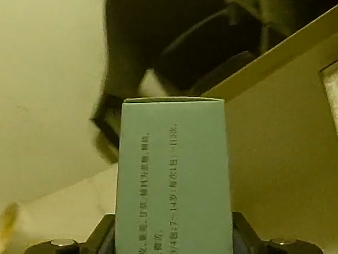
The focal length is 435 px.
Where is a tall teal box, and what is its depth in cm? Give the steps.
Pixel: (174, 212)
Opposite edges: (115, 219), (232, 219)
Span in pixels = 232 - 115 = 117 px
Actual span ~ 3.1 cm
Distance = focal length * actual span / span in pixels = 435 * 3.1 / 117 = 11.5 cm
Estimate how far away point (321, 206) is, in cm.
31.8
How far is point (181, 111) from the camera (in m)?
0.141
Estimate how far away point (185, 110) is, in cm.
14.1
